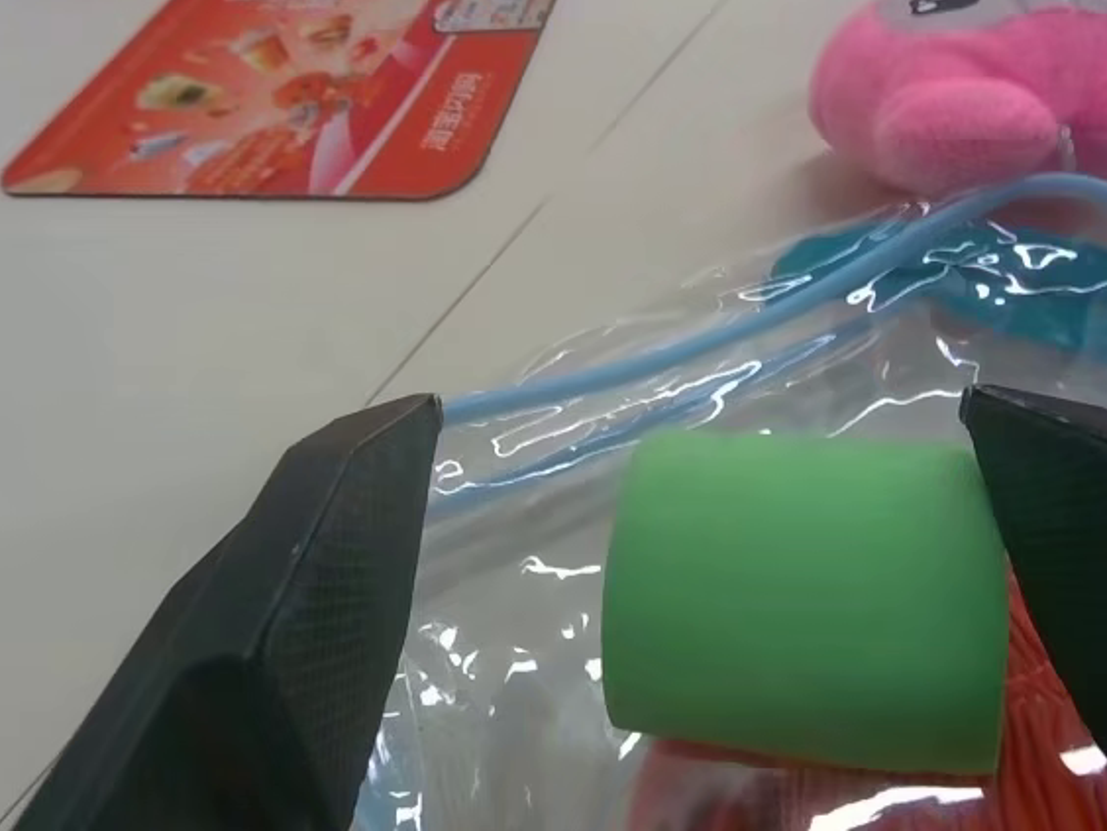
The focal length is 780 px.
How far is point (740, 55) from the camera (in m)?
0.290
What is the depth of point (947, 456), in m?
0.101
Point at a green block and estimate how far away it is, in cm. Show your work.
Pixel: (803, 606)
Endpoints: (603, 590), (1005, 613)
Size in pixels = sqrt((1005 - 603)^2 + (613 - 590)^2) = 403 px
True size: about 4.6 cm
Depth = focal length * true size / size in pixels = 780 * 4.6 / 403 = 8.9 cm
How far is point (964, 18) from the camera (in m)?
0.169
